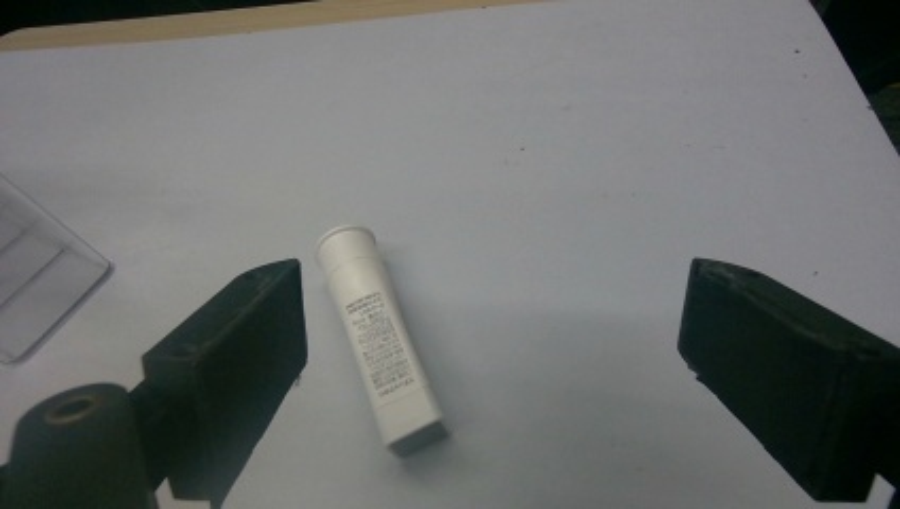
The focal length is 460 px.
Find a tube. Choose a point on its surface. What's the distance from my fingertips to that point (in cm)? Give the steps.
Where the fingertips would meet: pixel (485, 280), depth: about 11.2 cm
Tube: pixel (378, 344), depth: about 15.7 cm
Forward = object depth - fingertip depth = 15.7 - 11.2 = 4.5 cm
Right of the fingertips: about -3.3 cm
Down from the fingertips: about 2.4 cm
Distance = sqrt(forward^2 + right^2 + down^2) = sqrt(4.5^2 + (-3.3)^2 + 2.4^2) = 6.1 cm
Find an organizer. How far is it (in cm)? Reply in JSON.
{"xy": [32, 276], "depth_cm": 24.4}
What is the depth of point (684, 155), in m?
0.21
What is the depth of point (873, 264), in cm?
16.8
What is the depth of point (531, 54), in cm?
28.9
